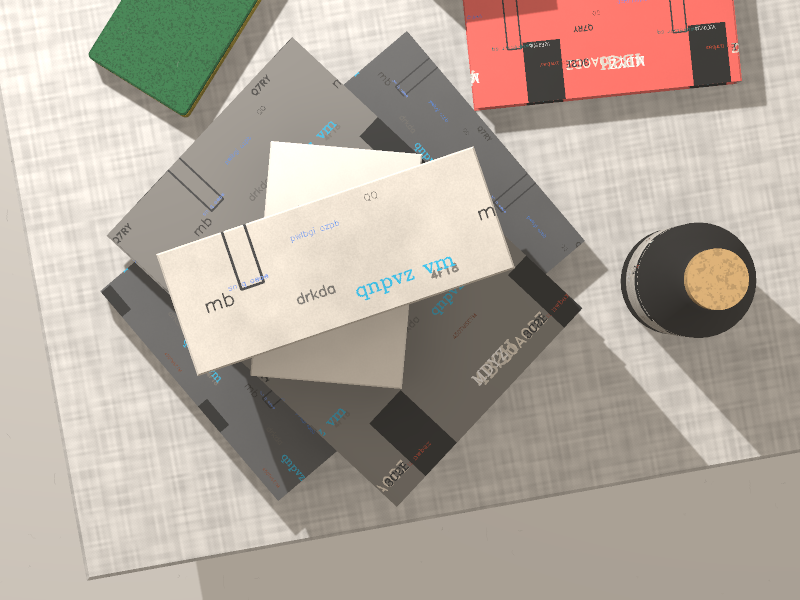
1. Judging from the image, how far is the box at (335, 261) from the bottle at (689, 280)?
~0.19 metres
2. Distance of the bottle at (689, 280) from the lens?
~1.42 metres
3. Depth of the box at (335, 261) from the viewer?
~1.34 metres
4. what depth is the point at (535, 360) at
~1.65 metres
